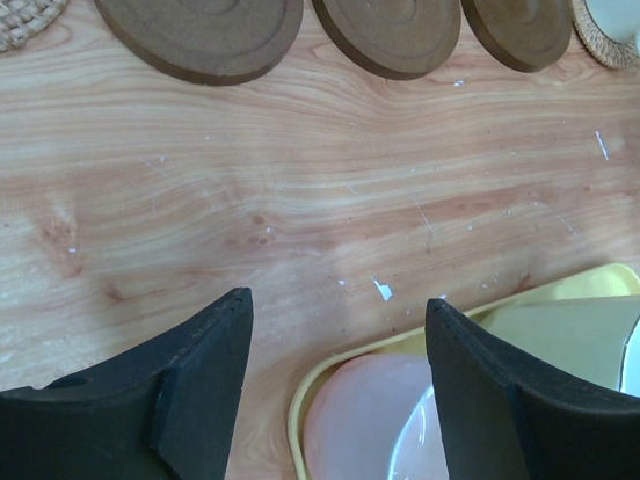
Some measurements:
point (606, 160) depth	14.7 in
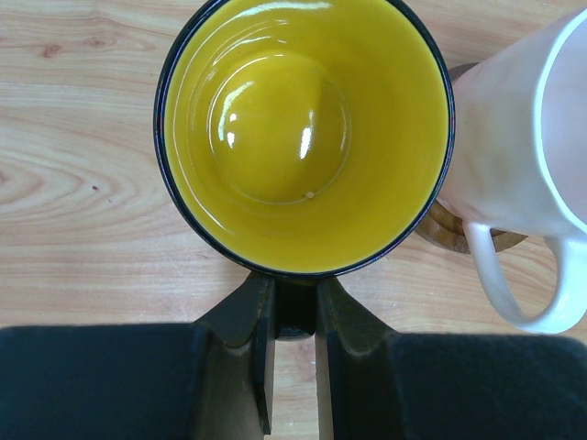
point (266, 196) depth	5.6 in
